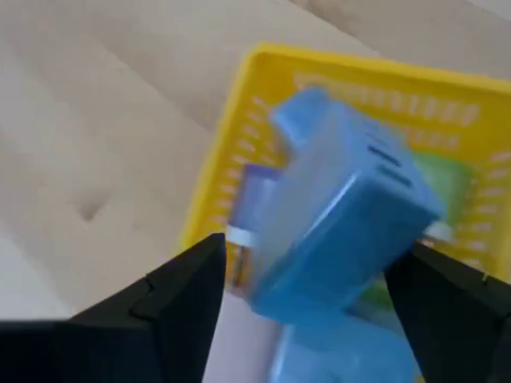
Query: what in-plane offset gets the end effector aligned with the yellow tray seen at column 466, row 117 in the wrist cam view
Roughly is fine.
Result: 6 cm to the right and 3 cm up.
Query: Give the along-axis distance from the fingertip plane to the yellow tray seen at column 466, row 117. Roughly is fine.
Result: 4 cm.
Query: Work out how far the gripper fingertips are from the blue charger block seen at column 353, row 205. Roughly is fine.
Result: 4 cm.
